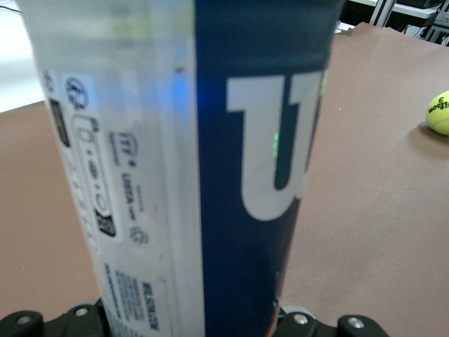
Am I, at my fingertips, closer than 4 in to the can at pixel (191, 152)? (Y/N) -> N.
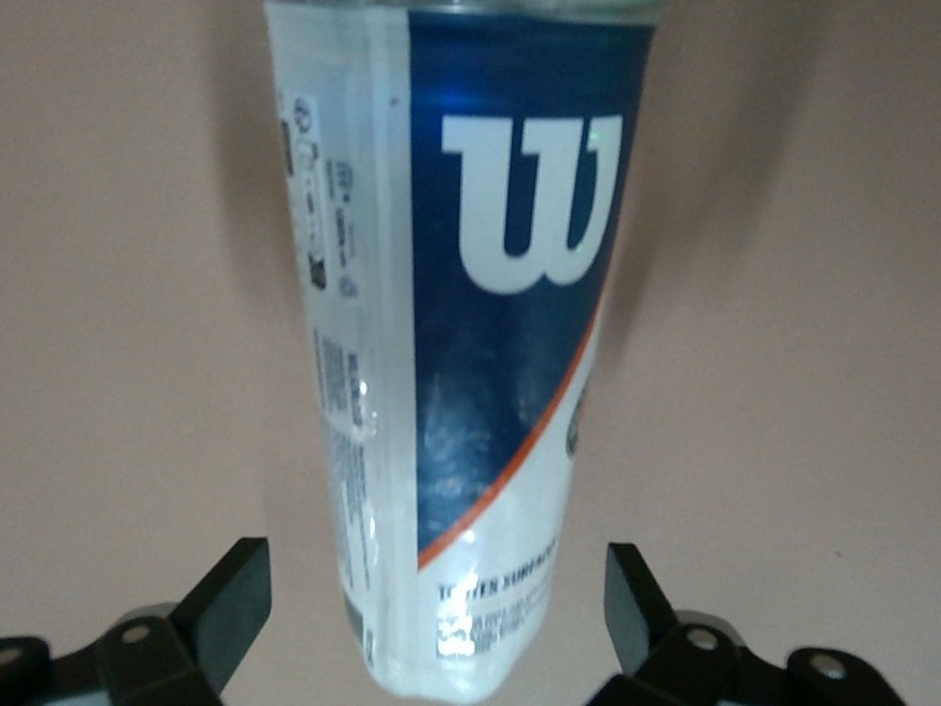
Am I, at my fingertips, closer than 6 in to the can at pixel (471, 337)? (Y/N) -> Y.
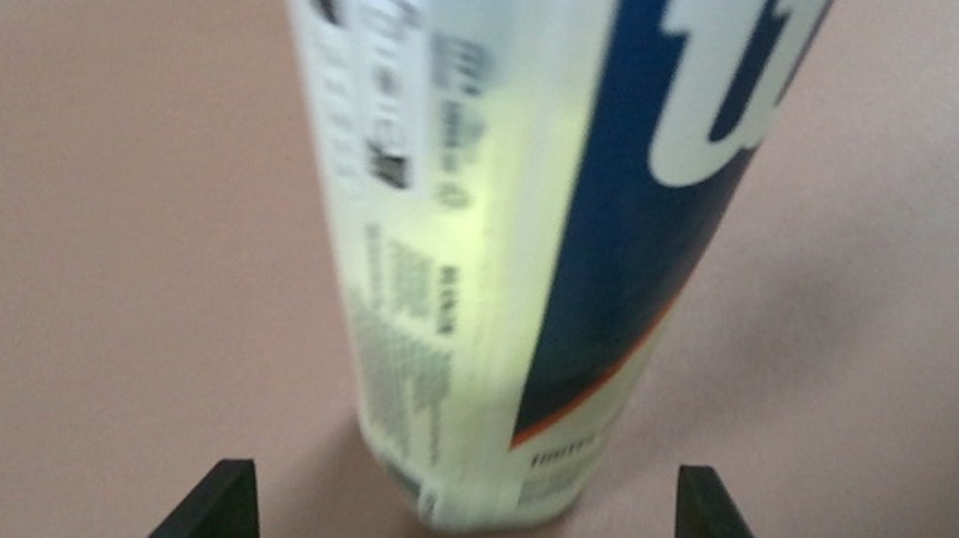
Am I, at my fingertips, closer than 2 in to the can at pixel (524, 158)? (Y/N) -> N.
